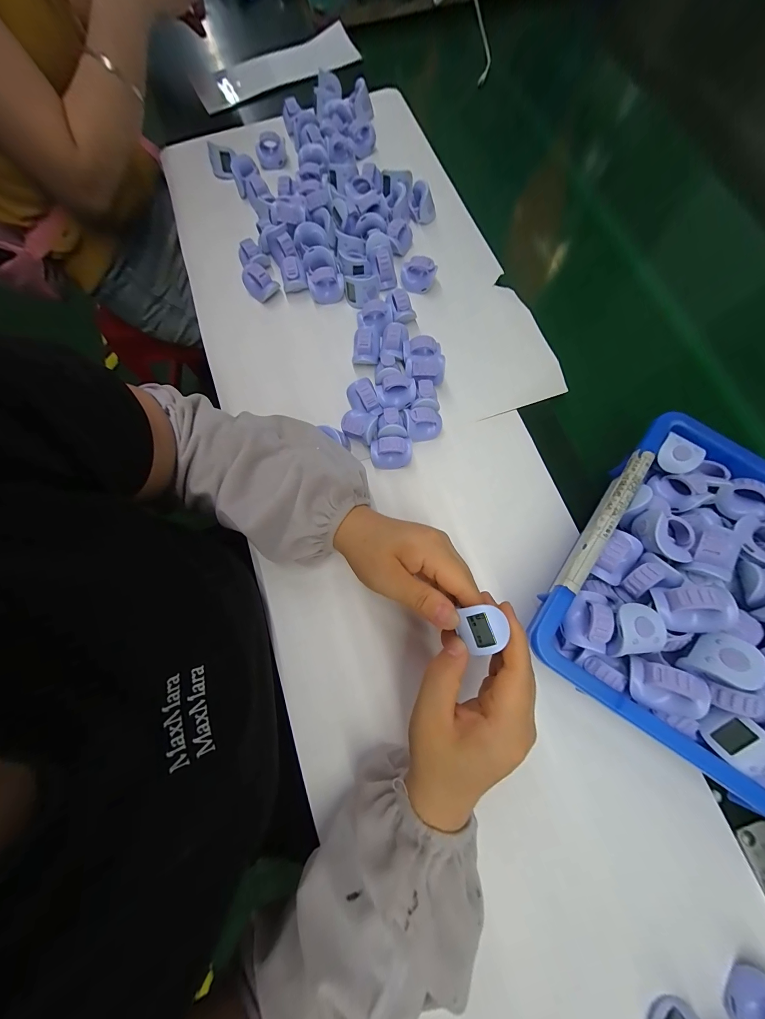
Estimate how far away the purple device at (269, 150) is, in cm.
43.5
